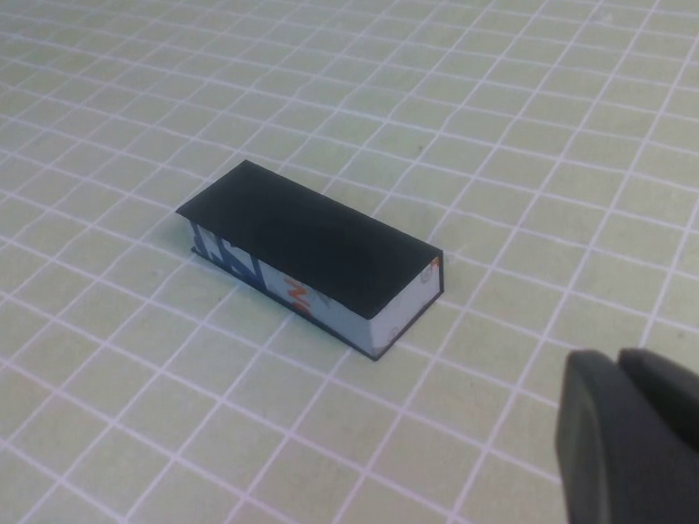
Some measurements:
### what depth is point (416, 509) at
roughly 33 cm

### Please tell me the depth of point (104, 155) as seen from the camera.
roughly 58 cm

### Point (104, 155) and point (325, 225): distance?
roughly 25 cm

